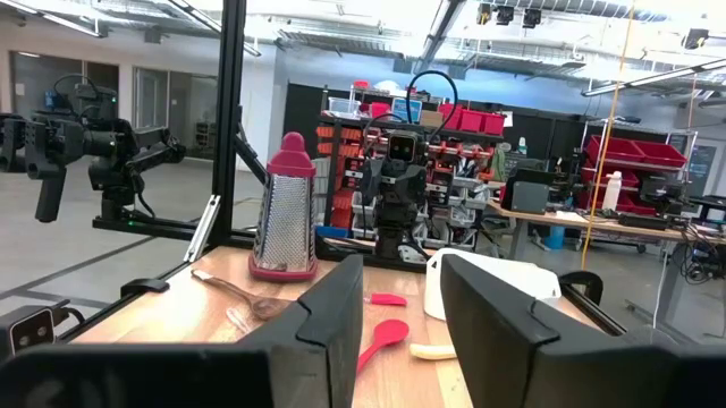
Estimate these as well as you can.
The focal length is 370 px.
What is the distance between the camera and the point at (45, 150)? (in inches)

Roughly 23.2 in from the viewpoint.

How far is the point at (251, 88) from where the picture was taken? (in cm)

Somewhere near 540.6 cm.

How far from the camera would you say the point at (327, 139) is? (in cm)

295.0 cm, roughly.

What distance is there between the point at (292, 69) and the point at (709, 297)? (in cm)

546.1 cm or so.

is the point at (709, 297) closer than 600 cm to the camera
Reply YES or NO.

YES

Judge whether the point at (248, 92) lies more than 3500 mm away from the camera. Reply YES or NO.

YES

